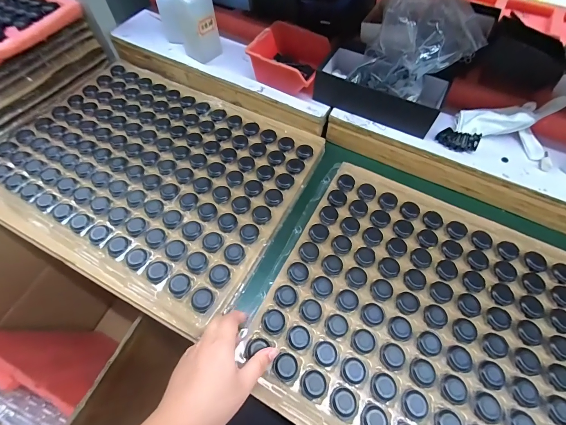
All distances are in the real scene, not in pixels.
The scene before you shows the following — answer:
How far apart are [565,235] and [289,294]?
44.9 centimetres

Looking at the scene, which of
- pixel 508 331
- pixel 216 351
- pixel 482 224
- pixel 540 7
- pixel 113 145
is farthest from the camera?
pixel 540 7

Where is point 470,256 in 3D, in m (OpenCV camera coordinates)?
(0.279, 0.066, 0.413)

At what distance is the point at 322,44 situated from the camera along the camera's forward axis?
50.1cm

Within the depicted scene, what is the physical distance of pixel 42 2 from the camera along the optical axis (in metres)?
0.532

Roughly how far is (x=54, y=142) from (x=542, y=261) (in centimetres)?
80.8

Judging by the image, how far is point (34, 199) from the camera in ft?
1.397

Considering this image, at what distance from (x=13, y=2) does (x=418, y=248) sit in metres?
0.859

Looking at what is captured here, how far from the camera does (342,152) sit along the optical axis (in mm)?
524

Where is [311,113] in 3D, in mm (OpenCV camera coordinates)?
(50, -174, 486)

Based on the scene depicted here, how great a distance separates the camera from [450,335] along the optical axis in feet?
1.182

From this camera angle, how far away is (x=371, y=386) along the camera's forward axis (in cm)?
33.0

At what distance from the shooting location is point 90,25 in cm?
56.2

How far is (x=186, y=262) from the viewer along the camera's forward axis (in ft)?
1.262

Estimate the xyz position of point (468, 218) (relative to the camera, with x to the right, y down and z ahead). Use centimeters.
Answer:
(30.1, 1.0, 45.0)

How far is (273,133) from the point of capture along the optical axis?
50.9cm

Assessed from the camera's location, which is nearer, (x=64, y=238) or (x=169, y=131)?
(x=64, y=238)

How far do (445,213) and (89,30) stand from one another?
79.2 cm

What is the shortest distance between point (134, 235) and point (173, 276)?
9.1cm

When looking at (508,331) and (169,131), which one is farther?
(169,131)

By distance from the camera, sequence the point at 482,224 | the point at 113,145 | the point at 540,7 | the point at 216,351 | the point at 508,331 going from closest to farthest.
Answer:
the point at 216,351, the point at 508,331, the point at 482,224, the point at 113,145, the point at 540,7

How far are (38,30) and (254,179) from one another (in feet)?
1.533

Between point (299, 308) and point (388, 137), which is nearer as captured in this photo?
point (299, 308)
